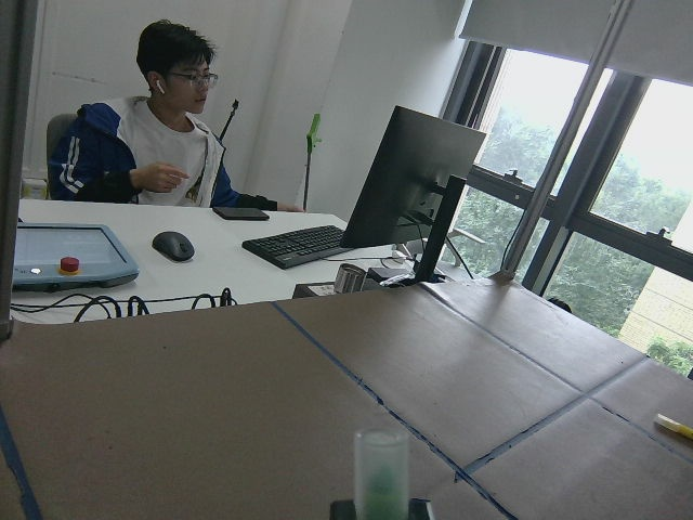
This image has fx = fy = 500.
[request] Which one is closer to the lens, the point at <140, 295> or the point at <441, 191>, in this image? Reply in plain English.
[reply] The point at <140, 295>, by the look of it.
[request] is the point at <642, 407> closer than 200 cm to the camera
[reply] Yes.
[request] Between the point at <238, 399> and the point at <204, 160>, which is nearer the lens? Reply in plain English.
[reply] The nearer one is the point at <238, 399>.
